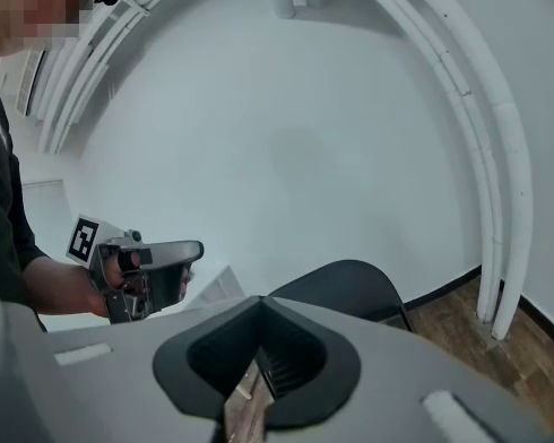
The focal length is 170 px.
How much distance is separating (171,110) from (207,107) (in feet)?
1.156

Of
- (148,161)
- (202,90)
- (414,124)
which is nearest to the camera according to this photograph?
(414,124)

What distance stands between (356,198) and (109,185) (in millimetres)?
2331

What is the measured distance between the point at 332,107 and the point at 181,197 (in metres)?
1.160

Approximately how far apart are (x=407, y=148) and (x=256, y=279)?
1.222 m

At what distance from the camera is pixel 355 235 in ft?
3.031

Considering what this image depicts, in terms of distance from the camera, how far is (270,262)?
109.4cm

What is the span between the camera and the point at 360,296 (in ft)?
1.514

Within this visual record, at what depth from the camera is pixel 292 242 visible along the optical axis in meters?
1.031

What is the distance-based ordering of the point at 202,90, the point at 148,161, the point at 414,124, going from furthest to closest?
the point at 148,161, the point at 202,90, the point at 414,124

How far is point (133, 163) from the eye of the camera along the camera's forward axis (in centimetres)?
120.0

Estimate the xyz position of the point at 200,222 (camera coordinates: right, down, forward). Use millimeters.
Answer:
(-545, 7, 1151)

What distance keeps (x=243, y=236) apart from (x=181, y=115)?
0.993 meters

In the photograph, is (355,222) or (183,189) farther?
(183,189)

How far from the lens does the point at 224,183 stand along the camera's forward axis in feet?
3.423

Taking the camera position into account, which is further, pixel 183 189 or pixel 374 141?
pixel 183 189

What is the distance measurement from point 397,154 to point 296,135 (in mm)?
556

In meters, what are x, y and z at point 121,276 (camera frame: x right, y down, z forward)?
(-0.200, 0.074, 0.167)

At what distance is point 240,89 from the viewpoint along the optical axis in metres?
0.881

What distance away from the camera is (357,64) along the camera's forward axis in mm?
696

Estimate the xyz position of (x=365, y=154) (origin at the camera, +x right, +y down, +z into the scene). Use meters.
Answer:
(0.472, -0.350, 0.813)

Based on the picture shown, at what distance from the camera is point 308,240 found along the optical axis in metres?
1.003
